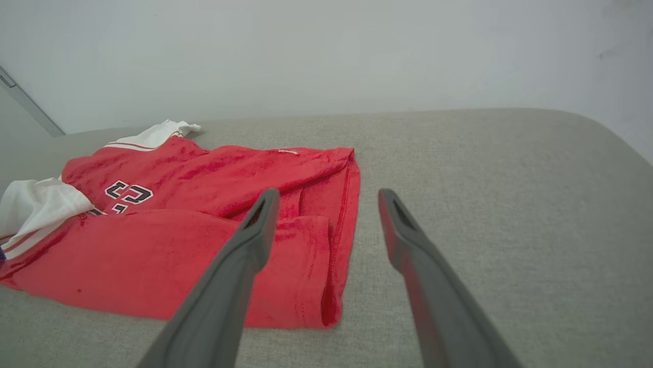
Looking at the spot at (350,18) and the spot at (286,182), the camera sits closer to the spot at (286,182).
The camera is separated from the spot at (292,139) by 359 mm.
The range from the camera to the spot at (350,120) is 388 mm.
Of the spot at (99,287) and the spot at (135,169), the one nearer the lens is the spot at (99,287).
